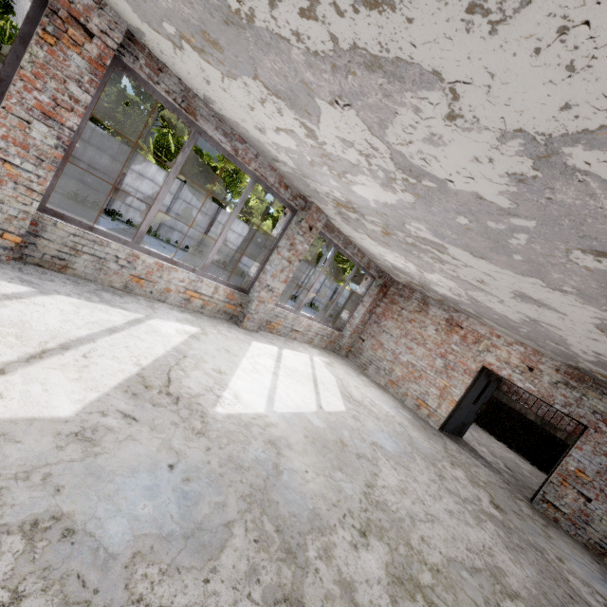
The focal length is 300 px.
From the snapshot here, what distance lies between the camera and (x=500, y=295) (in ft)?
16.6

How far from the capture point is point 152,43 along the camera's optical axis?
361cm

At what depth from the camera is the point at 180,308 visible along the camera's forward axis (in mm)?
5801

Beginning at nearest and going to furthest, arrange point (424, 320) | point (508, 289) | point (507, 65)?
point (507, 65), point (508, 289), point (424, 320)

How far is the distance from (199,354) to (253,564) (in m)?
2.90

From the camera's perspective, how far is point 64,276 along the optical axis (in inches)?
170

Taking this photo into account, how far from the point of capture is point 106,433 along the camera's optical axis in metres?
2.33

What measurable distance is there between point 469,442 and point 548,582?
5.57 meters

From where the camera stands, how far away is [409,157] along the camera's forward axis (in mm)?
2725

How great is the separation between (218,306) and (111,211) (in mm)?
14283

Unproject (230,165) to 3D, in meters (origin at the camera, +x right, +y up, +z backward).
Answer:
(-5.93, 11.28, -24.81)

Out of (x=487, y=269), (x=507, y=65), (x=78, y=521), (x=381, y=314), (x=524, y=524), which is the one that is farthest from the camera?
(x=381, y=314)

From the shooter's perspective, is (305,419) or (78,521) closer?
(78,521)

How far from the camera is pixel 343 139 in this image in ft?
10.2

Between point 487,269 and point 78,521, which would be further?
point 487,269

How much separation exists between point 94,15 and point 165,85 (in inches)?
36.7

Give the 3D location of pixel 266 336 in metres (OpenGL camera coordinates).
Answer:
(-0.92, -0.80, -7.41)

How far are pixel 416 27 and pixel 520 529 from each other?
7.20 m

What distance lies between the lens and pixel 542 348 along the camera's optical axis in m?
7.12

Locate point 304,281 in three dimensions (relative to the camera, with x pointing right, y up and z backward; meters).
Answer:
(0.14, 2.23, -30.38)

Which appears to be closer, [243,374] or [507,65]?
[507,65]

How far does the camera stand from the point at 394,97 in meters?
2.11

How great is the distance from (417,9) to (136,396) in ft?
11.3
